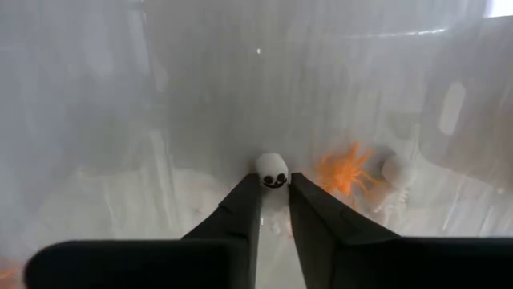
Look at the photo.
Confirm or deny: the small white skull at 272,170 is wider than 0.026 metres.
no
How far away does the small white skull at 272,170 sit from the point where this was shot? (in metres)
0.100 metres
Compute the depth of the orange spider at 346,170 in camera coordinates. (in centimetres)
11.3 centimetres
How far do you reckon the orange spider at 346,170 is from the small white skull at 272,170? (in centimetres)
3.6 centimetres
